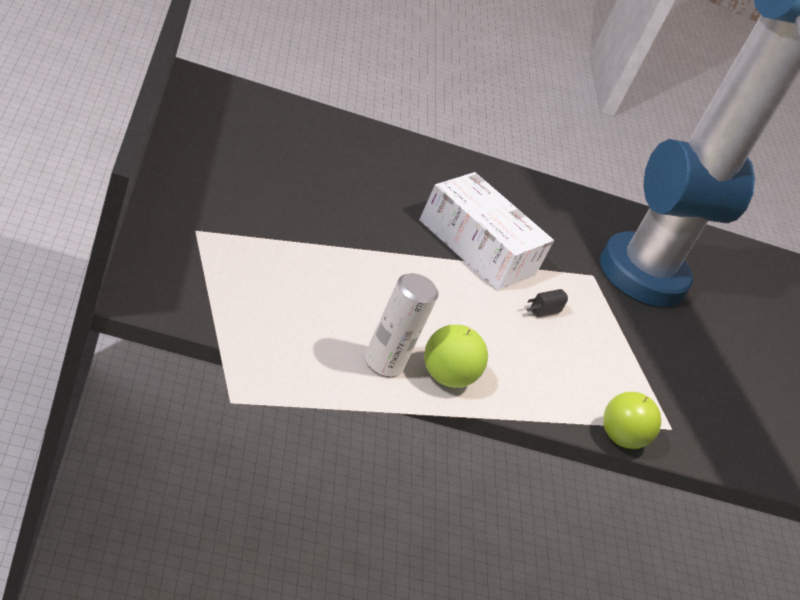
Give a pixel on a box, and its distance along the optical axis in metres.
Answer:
(486, 230), 1.854 metres

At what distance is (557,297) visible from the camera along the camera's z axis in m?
1.85

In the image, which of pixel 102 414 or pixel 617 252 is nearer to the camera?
pixel 617 252

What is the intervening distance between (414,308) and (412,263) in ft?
0.92

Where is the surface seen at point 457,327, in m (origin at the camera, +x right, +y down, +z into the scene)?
(0.072, 0.035, 1.654)

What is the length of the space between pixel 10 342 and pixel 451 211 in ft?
3.25

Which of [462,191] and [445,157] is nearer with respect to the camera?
[462,191]

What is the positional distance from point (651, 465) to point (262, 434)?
3.218ft

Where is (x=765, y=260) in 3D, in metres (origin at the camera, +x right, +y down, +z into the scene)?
(0.612, -0.066, 2.201)

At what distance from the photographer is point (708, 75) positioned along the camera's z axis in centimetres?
445.6

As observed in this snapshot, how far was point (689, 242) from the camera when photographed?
6.379 ft

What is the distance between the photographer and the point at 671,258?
195.6cm

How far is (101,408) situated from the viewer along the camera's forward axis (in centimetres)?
239.7

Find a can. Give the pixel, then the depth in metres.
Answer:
(401, 324), 1.593 metres

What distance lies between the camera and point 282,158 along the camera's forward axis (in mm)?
1937

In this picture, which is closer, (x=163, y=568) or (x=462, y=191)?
(x=462, y=191)

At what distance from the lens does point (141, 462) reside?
233.3 centimetres

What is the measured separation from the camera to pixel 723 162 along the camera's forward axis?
184.9 centimetres

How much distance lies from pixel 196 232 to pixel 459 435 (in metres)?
1.08
